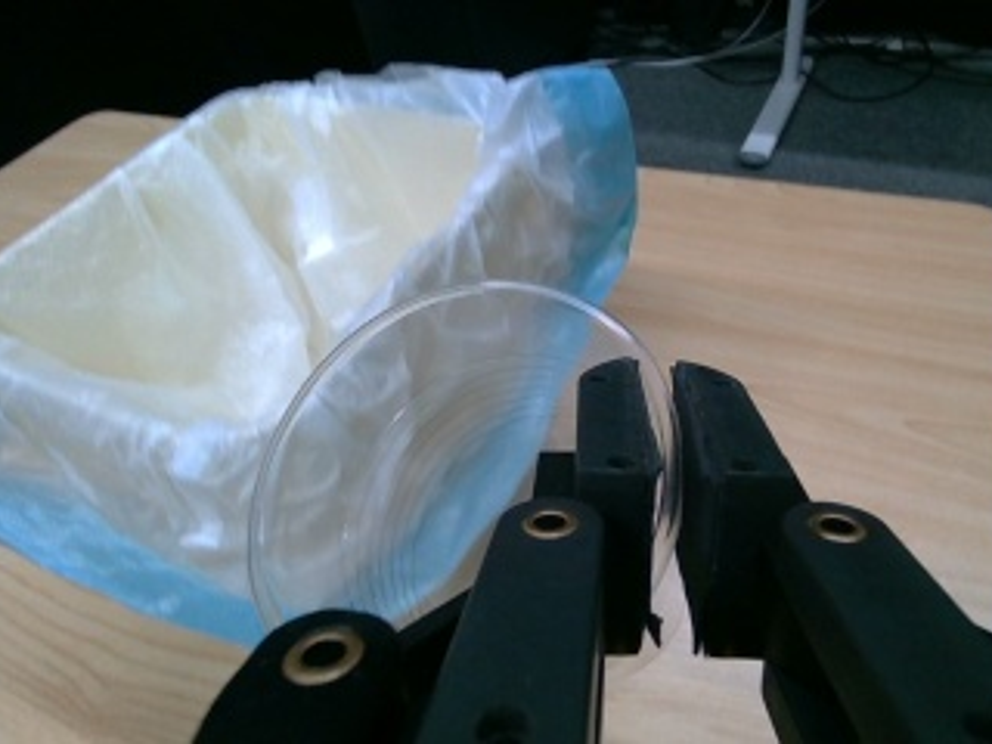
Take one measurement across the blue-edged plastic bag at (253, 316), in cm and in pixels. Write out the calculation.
Actual span ≈ 22.1 cm
Edges: (19, 547), (497, 78)
Span in pixels = √((497 - 19)² + (547 - 78)²) = 670 px
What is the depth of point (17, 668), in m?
0.29
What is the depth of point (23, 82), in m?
1.01
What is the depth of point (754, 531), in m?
0.08
